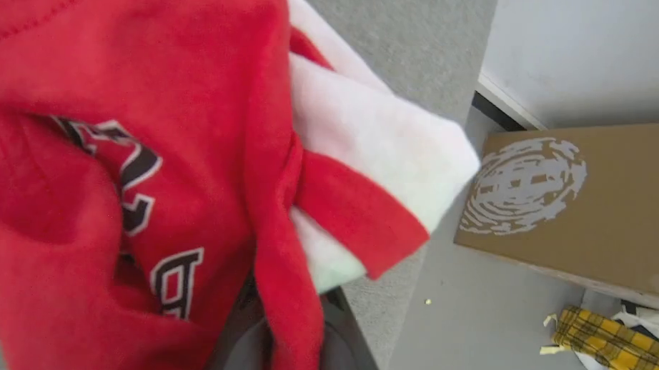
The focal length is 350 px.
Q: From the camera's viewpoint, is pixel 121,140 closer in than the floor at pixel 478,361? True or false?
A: True
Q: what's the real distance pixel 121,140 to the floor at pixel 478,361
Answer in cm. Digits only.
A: 97.1
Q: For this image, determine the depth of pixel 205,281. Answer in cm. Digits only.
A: 9.4
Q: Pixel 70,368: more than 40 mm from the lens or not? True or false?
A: True
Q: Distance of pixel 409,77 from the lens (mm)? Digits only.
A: 193
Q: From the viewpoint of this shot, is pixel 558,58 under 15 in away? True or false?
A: False
